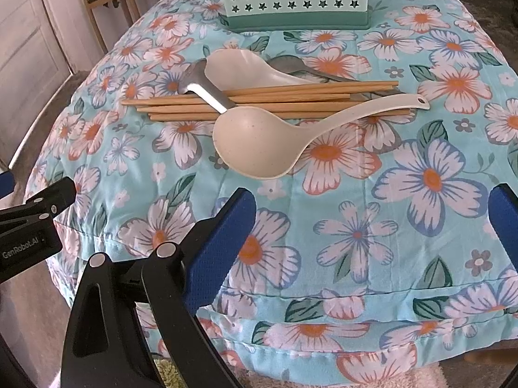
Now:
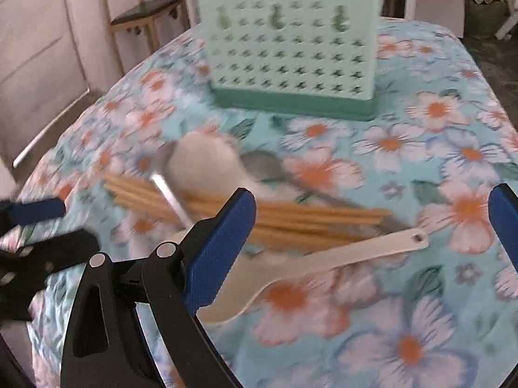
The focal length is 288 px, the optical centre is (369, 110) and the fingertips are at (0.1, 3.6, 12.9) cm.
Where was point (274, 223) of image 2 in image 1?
[307, 97]
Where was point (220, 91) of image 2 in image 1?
[234, 19]
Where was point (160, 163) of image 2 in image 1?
[194, 75]
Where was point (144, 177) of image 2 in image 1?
[177, 93]
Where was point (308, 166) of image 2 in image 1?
[324, 61]
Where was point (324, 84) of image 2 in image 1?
[327, 1]
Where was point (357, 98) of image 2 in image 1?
[355, 10]
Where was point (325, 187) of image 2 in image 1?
[341, 73]
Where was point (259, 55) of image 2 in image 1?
out of view
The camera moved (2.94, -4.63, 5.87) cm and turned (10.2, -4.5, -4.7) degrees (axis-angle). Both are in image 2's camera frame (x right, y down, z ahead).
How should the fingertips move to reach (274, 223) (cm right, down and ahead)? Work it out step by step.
Same point in image 1: (307, 97)
Lens distortion: too large to triangulate
Depth ≈ 17.0 cm
Right of the camera ≈ -6.1 cm
Down from the camera ≈ 7.4 cm
From the fingertips = (right, down, depth) - fingertips = (-6.1, 7.4, 17.0) - (0.1, 3.6, 12.9) = (-6.2, 3.8, 4.1) cm
Between the fingers? no
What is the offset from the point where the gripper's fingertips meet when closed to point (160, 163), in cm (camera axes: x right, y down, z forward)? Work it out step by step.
Same point in image 1: (194, 75)
Lens distortion: too large to triangulate
Depth ≈ 18.7 cm
Right of the camera ≈ -17.1 cm
Down from the camera ≈ 4.4 cm
From the fingertips = (right, down, depth) - fingertips = (-17.1, 4.4, 18.7) - (0.1, 3.6, 12.9) = (-17.2, 0.8, 5.8) cm
Between the fingers? no
